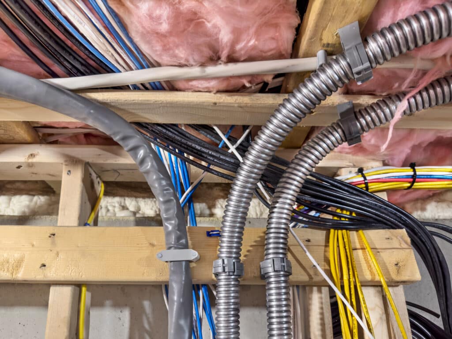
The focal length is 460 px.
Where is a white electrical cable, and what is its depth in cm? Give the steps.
Pixel: (210, 73)
Edges: (45, 81), (433, 62)
Size in the image = sqrt((433 - 45)**2 + (81 - 62)**2) = 388 px
Real size ~ 66.0 cm
Depth = focal length * real size / size in the image = 460 * 66.0 / 388 = 78.2 cm
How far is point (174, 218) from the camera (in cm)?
81.1
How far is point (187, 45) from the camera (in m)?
0.76
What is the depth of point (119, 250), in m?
0.88
